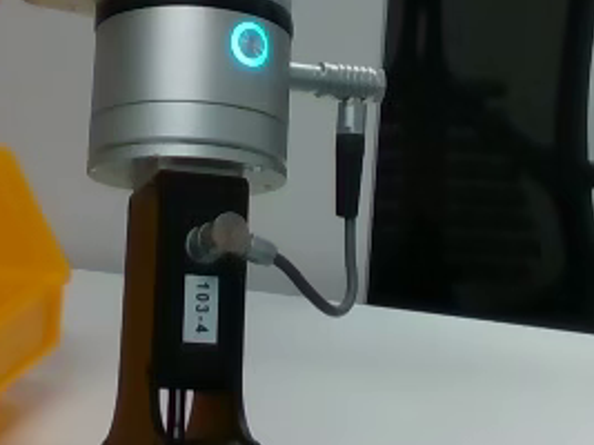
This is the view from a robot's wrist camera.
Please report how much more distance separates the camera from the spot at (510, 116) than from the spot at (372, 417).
Estimated 4.0 ft.
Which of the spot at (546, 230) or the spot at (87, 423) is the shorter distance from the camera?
The spot at (87, 423).
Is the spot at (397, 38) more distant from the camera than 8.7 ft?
No.
